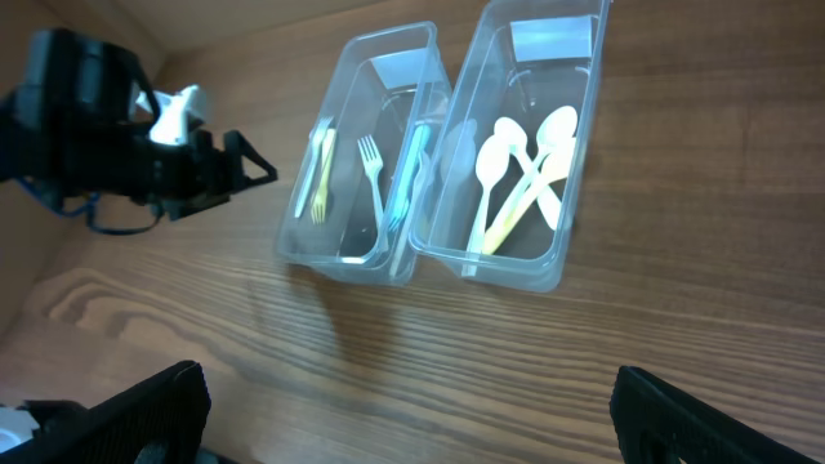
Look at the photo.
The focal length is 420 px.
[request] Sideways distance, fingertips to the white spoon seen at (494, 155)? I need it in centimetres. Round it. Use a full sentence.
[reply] The lateral move that lines the hand up with the white spoon seen at (494, 155) is 9 centimeters to the right.
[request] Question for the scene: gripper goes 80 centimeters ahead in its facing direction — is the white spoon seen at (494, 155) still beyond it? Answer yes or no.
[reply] No.
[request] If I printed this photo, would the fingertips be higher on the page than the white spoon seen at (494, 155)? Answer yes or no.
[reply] No.
